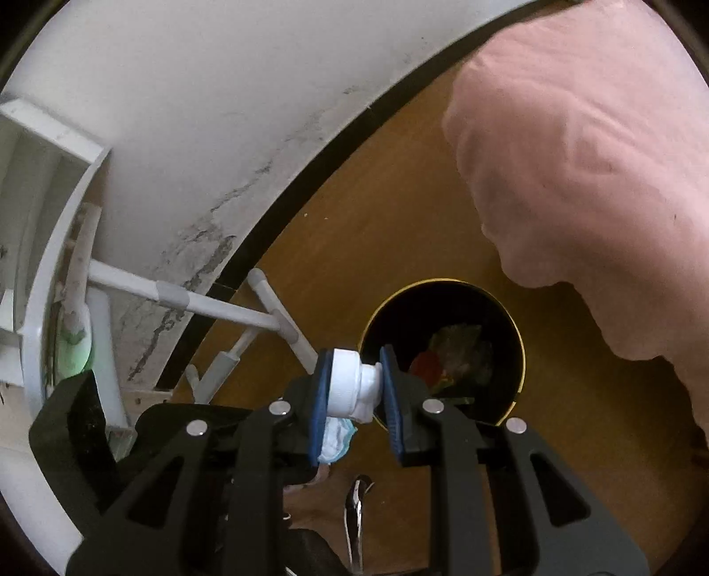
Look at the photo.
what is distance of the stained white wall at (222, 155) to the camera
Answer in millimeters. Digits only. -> 603
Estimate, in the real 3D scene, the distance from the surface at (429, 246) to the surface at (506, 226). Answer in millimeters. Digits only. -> 323
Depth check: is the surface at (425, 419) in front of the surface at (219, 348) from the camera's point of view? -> Yes.
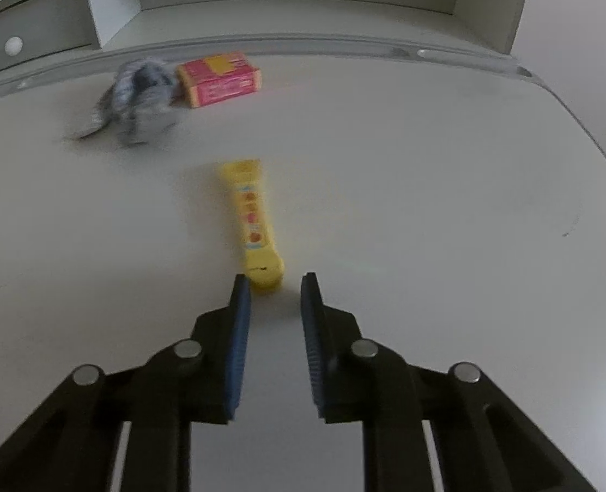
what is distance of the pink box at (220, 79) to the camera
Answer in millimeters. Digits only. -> 175
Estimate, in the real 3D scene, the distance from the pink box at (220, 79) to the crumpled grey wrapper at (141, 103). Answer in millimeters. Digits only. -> 49
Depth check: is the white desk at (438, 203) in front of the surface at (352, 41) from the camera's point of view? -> Yes.
